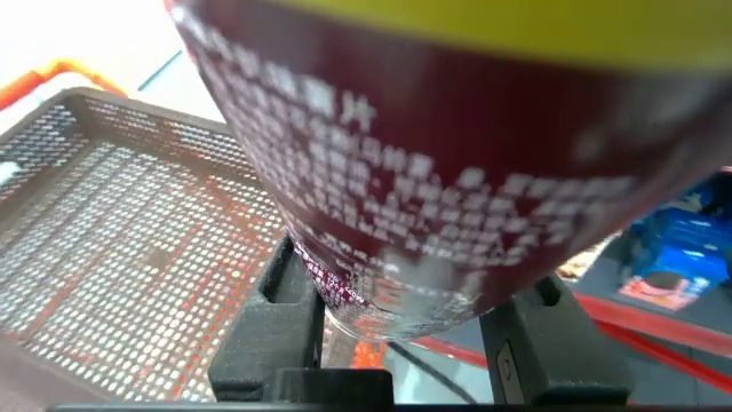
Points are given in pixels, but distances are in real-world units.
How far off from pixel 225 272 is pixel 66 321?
0.567 ft

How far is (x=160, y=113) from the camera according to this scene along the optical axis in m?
0.490

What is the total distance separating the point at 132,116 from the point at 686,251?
0.859 m

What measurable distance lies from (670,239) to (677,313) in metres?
0.152

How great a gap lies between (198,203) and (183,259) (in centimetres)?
7.8

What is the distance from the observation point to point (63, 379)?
36.9 centimetres

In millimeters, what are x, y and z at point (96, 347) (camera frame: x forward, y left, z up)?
(385, 280, -142)

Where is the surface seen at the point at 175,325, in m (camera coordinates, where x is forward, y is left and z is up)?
(0.396, 0.202, -0.122)

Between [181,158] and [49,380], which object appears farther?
[181,158]

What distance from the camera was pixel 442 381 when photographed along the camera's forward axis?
103.0 centimetres

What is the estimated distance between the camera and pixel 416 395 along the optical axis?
102.5cm

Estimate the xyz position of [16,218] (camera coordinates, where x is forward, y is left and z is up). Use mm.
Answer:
(467, 440, -9)

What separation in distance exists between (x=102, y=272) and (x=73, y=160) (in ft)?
0.627

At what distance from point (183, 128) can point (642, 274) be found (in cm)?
75.9

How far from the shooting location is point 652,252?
2.077 ft

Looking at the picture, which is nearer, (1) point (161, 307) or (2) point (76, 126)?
(1) point (161, 307)

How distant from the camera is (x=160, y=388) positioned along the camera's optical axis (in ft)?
1.191

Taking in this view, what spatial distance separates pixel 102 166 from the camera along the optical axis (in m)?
0.509

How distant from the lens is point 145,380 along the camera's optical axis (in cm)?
36.7

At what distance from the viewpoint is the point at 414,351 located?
1.055 metres
